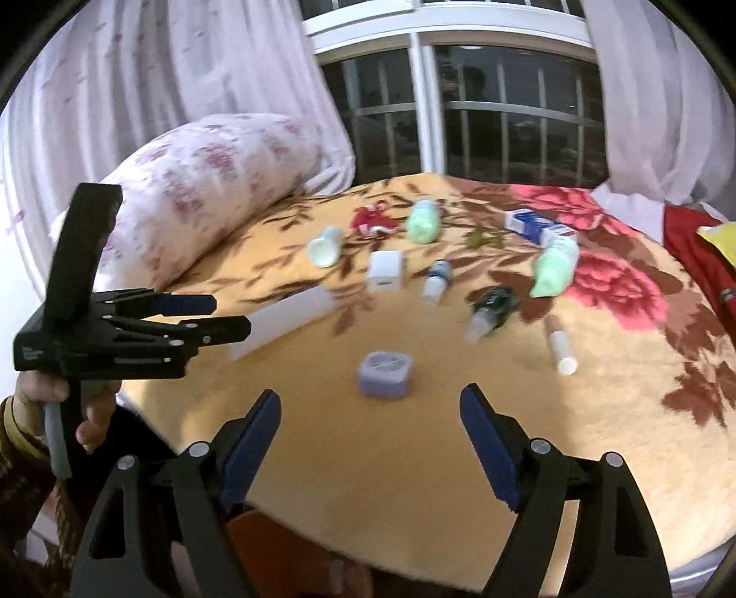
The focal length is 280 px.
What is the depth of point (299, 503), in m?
0.14
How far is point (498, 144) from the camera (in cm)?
59.4
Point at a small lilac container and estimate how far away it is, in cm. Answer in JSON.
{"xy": [384, 374], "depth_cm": 17.5}
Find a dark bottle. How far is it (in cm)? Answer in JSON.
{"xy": [492, 306], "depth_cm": 24.6}
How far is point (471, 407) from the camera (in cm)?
9.9
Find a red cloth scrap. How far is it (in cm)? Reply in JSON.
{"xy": [373, 219], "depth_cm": 41.0}
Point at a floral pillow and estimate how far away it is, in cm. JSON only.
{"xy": [203, 184], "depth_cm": 38.5}
